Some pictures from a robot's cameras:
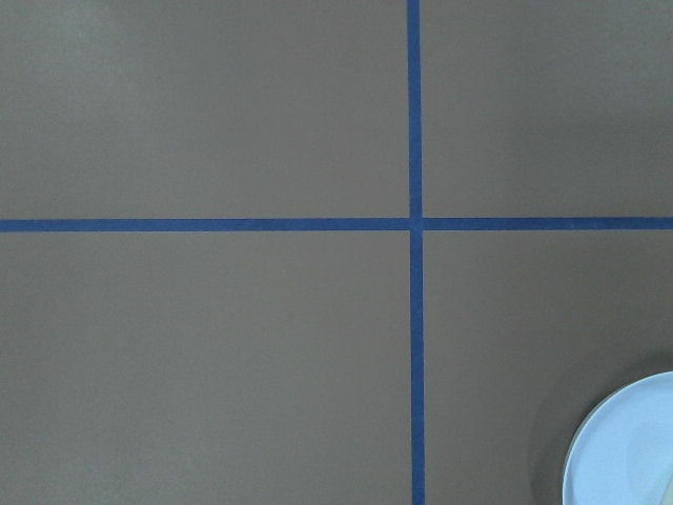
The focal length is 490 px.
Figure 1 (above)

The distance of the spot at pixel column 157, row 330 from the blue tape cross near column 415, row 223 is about 21.8 centimeters.
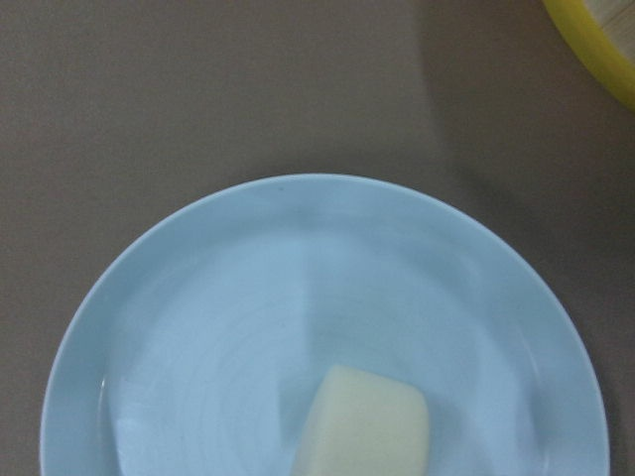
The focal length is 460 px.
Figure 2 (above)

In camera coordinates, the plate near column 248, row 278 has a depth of 16.8 centimeters.
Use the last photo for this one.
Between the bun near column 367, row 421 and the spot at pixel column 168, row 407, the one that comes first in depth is the bun near column 367, row 421.
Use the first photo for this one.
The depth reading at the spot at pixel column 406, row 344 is 37.6 centimeters.
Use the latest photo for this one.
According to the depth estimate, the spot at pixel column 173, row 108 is 17.5 centimeters from the camera.
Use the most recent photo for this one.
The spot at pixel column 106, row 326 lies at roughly 16.0 centimeters from the camera.
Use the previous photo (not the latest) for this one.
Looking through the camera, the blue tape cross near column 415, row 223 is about 37.7 centimeters away.
